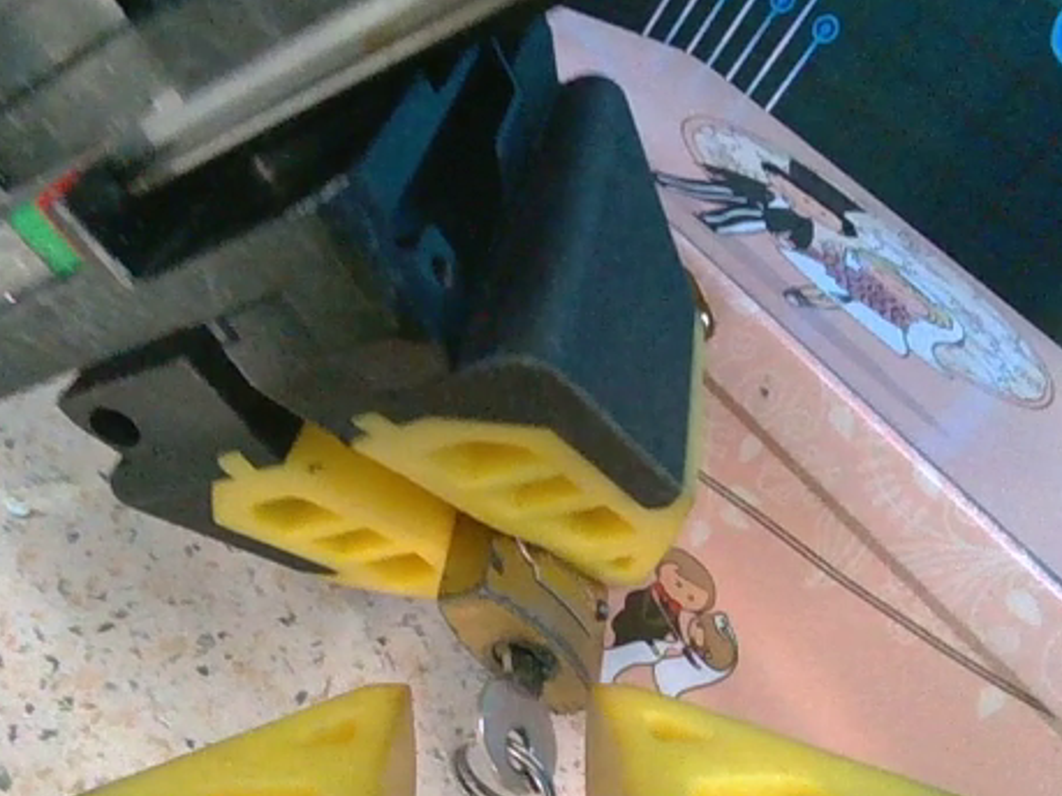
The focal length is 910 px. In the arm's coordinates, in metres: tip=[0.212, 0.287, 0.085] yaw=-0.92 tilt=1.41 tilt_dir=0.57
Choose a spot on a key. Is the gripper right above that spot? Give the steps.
Key: at (512, 720)
Going straight down, the gripper lands: below the picture
Error right in the picture ≈ 0.015 m
Error up in the picture ≈ 0.019 m
Picture right, in the arm's axes = (cos(yaw), sin(yaw)) = (cos(-0.92), sin(-0.92)) = (0.606, -0.796)
Picture up, in the arm's axes = (-sin(yaw), cos(yaw)) = (0.796, 0.606)
Move = error right * picture right + error up * picture up = 0.015 * (0.606, -0.796) + 0.019 * (0.796, 0.606) = (0.024, 0.000) m
New position = tip + move = (0.212, 0.287) + (0.024, 0.000) = (0.236, 0.287) m
Distance to move = sqrt(0.024^2 + 0.000^2) = 0.024 m
Lined up (within 0.02 m)? 0.024 >= 0.02, so no
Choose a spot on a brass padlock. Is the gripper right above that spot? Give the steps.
Brass padlock: at (542, 607)
Going straight down, the gripper lands: below the picture
Error right in the picture ≈ 0.010 m
Error up in the picture ≈ 0.024 m
Picture right, in the arm's axes = (cos(yaw), sin(yaw)) = (cos(-0.92), sin(-0.92)) = (0.606, -0.796)
Picture up, in the arm's axes = (-sin(yaw), cos(yaw)) = (0.796, 0.606)
Move = error right * picture right + error up * picture up = 0.010 * (0.606, -0.796) + 0.024 * (0.796, 0.606) = (0.025, 0.007) m
New position = tip + move = (0.212, 0.287) + (0.025, 0.007) = (0.237, 0.294) m
Distance to move = sqrt(0.025^2 + 0.007^2) = 0.026 m
Lined up (within 0.02 m)? 0.026 >= 0.02, so no
